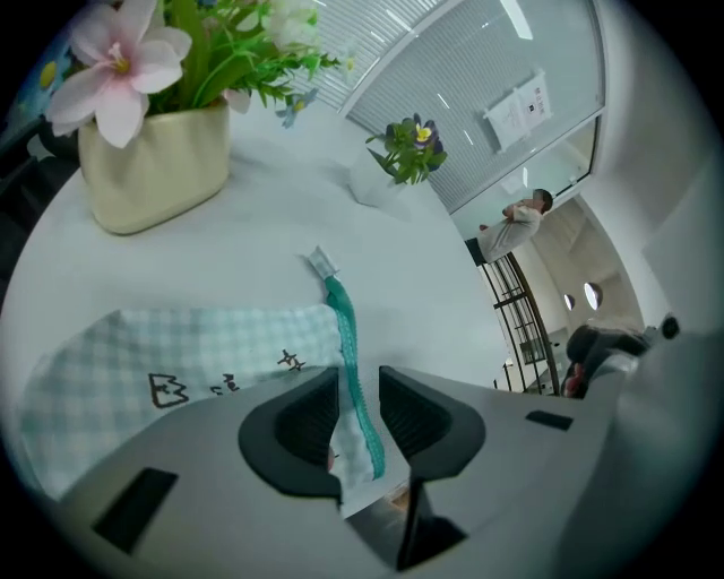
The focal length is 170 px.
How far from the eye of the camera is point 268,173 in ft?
0.55

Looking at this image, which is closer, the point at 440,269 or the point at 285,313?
the point at 285,313

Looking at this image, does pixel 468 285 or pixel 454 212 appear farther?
pixel 454 212

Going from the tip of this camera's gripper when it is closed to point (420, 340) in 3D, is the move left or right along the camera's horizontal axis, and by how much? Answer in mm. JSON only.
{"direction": "right", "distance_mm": 66}

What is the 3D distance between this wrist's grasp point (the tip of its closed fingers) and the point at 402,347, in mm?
78

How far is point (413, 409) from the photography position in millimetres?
66

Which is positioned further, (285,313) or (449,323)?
(449,323)

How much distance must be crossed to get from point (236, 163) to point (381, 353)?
0.26 meters

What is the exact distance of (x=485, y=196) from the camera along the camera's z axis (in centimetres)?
109.3

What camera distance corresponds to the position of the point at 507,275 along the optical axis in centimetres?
207.0

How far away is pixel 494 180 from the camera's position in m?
0.95

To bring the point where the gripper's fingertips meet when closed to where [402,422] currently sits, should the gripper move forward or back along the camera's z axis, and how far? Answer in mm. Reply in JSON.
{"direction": "back", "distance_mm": 35}

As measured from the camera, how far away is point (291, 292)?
0.13 meters

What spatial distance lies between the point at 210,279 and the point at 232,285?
16 millimetres

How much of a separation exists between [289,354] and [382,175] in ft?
0.78

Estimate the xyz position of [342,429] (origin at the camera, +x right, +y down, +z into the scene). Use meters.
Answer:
(-0.013, 0.102, 0.101)

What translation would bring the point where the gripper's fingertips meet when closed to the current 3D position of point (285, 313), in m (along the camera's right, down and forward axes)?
(-0.061, -0.034, 0.003)

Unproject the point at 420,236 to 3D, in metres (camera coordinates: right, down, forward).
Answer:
(0.129, -0.109, 0.352)

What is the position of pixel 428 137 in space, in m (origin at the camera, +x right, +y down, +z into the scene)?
(0.088, -0.195, 0.171)

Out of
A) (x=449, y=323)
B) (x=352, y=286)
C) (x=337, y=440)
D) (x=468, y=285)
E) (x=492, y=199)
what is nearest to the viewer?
(x=337, y=440)

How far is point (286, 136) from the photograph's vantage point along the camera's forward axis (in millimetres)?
225

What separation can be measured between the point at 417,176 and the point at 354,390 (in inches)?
11.35

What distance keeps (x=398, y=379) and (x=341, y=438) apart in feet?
0.26

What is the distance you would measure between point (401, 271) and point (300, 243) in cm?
14.5

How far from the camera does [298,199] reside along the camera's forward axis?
0.18 meters

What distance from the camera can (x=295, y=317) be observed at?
116 millimetres

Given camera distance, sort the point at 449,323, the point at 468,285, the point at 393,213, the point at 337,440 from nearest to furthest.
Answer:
the point at 337,440 → the point at 449,323 → the point at 393,213 → the point at 468,285
